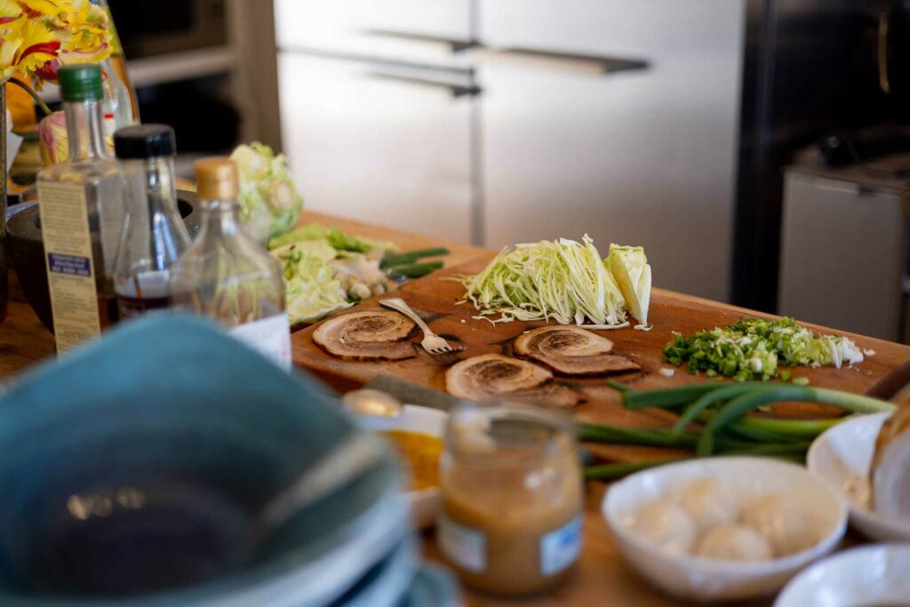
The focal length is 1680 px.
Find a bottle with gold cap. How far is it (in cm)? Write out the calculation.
Location: (232, 268)
Opposite edges: (195, 163), (285, 367)
Span in pixels = √((285 − 195)² + (367 − 163)²) = 223 px
Physical span ≈ 18.9 cm
Distance = focal length × physical span / span in pixels = 1680 × 18.9 / 223 = 142.4 cm
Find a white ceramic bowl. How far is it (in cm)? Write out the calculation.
Location: (710, 570)
Opposite edges: (613, 533), (846, 517)
Span in pixels = √((846 − 613)² + (533 − 517)²) = 234 px
Physical span ≈ 18.0 cm
Distance = focal length × physical span / span in pixels = 1680 × 18.0 / 234 = 129.2 cm
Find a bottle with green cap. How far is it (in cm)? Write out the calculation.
Location: (81, 215)
Opposite edges: (75, 346), (83, 65)
Span in pixels = √((83 − 75)² + (346 − 65)²) = 281 px
Physical span ≈ 25.4 cm
Distance = focal length × physical span / span in pixels = 1680 × 25.4 / 281 = 151.9 cm
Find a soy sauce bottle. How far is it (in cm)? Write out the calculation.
Location: (147, 219)
Opposite edges: (143, 312), (150, 124)
Span in pixels = √((150 − 143)² + (312 − 124)²) = 188 px
Physical span ≈ 16.4 cm
Distance = focal length × physical span / span in pixels = 1680 × 16.4 / 188 = 146.6 cm
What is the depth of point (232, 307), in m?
1.428
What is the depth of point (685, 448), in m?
1.474
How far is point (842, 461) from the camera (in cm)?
142.1
